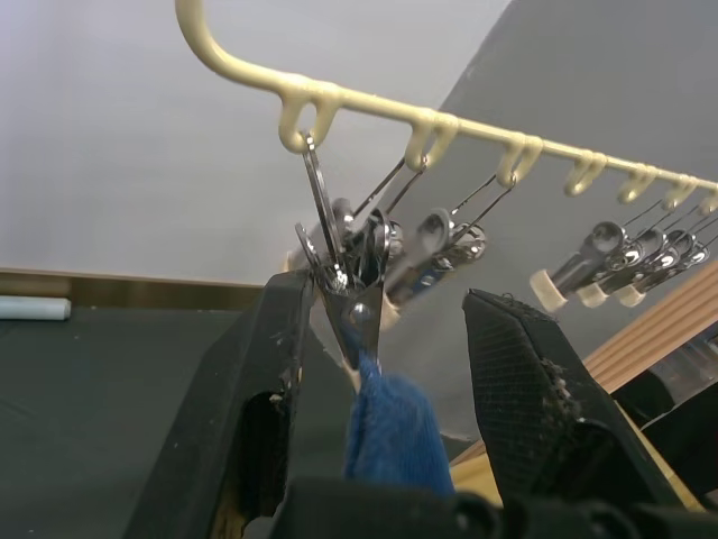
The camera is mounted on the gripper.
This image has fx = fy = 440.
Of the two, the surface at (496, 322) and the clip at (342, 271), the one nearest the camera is the surface at (496, 322).
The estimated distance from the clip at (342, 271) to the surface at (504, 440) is 55 millimeters.
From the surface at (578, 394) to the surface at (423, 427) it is 32 millimeters.
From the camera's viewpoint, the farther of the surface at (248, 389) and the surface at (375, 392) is the surface at (375, 392).
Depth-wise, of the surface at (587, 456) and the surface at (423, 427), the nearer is the surface at (587, 456).
